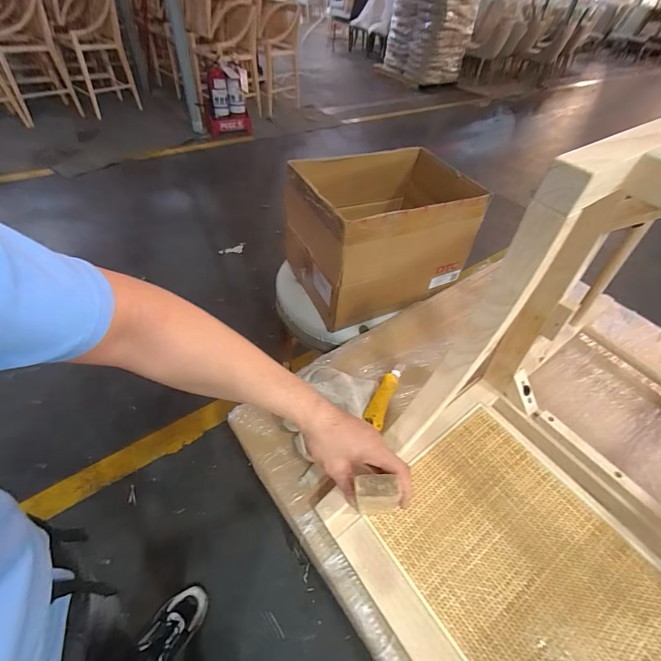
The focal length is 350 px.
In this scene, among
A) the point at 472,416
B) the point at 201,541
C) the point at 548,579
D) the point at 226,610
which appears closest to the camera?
the point at 548,579

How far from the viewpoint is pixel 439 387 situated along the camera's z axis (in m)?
0.478

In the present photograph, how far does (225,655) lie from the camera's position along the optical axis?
0.968m

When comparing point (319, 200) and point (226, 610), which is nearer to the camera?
point (319, 200)

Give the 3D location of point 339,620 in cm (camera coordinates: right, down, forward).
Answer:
(2.7, 84.3, 100.4)

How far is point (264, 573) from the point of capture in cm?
110.6

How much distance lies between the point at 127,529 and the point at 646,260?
2.813 meters

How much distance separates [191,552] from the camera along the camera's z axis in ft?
3.733

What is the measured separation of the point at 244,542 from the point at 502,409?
994 mm

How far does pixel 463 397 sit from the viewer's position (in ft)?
2.040

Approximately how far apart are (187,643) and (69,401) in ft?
3.256

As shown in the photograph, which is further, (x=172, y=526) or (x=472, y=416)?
(x=172, y=526)

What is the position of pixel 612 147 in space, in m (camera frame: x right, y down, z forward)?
(0.274, -0.178, 0.335)

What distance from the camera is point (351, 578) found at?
0.489m

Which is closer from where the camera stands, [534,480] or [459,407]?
[534,480]

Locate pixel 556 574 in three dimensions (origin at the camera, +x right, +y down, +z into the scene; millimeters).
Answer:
(303, 326, 462)

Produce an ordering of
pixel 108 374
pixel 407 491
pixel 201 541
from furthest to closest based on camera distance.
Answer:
pixel 108 374, pixel 201 541, pixel 407 491

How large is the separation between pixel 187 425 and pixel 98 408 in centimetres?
38.1

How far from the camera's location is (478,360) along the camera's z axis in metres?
0.455

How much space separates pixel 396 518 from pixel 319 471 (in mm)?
139

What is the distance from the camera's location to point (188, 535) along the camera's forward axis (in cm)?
116.8

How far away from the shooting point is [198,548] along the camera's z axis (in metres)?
1.148

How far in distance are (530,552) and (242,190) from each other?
2793mm
